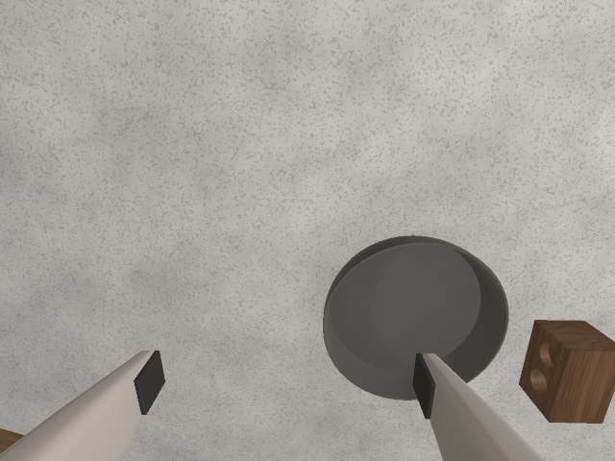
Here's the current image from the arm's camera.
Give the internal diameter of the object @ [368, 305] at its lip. Around 126 mm
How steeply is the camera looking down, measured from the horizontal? Around 72°
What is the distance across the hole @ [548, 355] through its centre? Around 18 mm
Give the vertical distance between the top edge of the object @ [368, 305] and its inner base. Around 27 mm
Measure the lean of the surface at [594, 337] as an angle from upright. Around 0°
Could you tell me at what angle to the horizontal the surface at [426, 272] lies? Around 0°
